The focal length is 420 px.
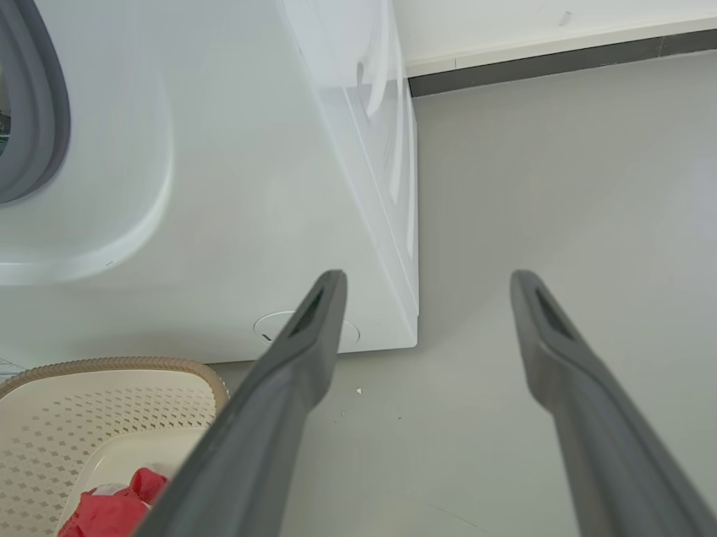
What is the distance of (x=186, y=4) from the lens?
0.670 feet

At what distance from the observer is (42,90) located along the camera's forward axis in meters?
0.273

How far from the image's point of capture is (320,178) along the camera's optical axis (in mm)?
287

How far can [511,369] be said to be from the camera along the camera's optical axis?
477 millimetres

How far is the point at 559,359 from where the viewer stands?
7.9cm

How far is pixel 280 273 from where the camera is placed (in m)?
0.383

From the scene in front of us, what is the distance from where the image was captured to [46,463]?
1.711ft

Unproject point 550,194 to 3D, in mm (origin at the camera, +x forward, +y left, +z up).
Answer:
(615, -300, 117)

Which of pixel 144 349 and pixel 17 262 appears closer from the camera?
pixel 17 262

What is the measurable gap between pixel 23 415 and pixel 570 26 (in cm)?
99.5

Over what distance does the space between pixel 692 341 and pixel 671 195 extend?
0.243 m

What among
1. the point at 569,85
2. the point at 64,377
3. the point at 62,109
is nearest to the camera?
the point at 62,109

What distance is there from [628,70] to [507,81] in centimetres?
23.6

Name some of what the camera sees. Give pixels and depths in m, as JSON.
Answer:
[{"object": "wall baseboard", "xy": [584, 51], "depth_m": 0.741}, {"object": "basket", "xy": [35, 415], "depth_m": 0.503}]

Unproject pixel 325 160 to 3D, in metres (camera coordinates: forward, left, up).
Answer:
(0.274, 0.021, 0.070)

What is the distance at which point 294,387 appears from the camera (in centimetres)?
8.0

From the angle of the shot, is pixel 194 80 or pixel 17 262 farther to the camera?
pixel 17 262

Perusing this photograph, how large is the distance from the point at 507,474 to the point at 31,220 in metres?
0.496
